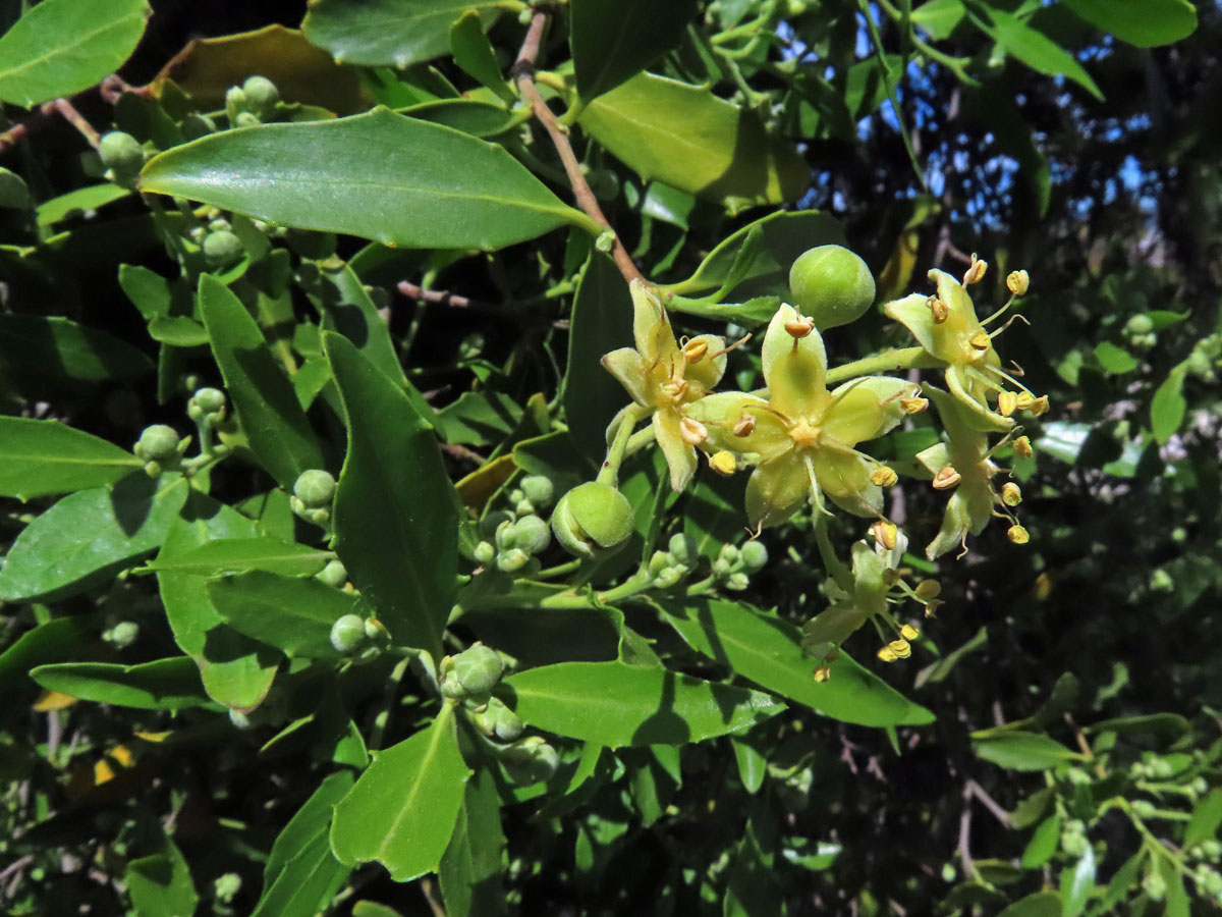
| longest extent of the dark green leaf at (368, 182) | 4 centimetres |
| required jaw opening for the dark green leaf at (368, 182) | 1 centimetre |
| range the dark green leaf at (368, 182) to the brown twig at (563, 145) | 2 centimetres |
